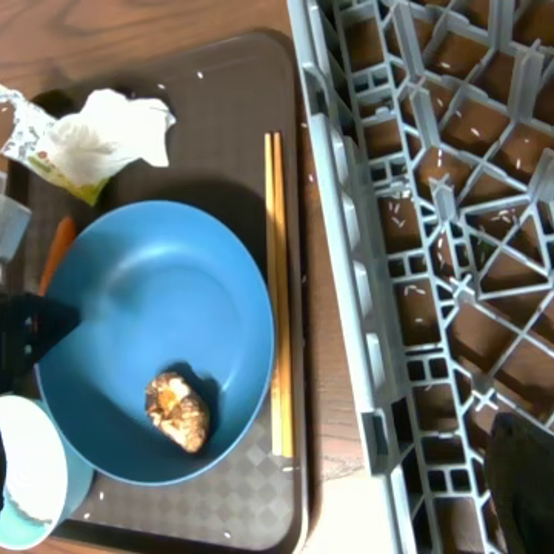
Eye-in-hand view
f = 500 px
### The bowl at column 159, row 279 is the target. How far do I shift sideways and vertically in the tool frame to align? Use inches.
Move the gripper 3.0 in left and 4.1 in down.

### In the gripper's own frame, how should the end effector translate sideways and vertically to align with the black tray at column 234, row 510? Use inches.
Move 0.5 in left and 9.5 in down.

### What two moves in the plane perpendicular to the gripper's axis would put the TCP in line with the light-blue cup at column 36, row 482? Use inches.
You'd move 7.3 in left and 10.7 in down.

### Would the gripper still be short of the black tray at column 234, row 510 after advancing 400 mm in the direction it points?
No

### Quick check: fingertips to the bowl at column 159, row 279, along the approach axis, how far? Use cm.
30.1 cm from the fingertips.

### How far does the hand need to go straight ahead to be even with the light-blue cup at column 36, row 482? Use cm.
That'd be 24.4 cm.

